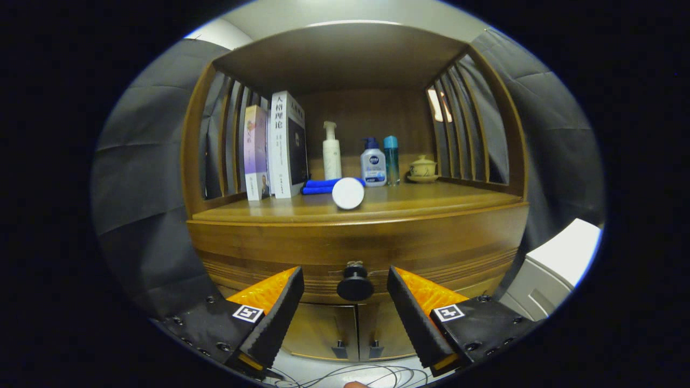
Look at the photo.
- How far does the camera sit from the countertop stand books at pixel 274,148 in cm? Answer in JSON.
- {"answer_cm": 32.0}
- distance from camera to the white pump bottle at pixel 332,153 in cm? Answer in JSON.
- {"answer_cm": 41.8}
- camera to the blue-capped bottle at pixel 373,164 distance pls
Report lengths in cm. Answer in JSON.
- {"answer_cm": 41.7}
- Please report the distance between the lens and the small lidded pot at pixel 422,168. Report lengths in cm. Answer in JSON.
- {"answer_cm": 42.5}
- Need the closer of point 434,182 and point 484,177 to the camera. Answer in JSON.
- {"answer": "point 484,177"}
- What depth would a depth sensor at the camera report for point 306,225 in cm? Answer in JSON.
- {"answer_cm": 18.9}
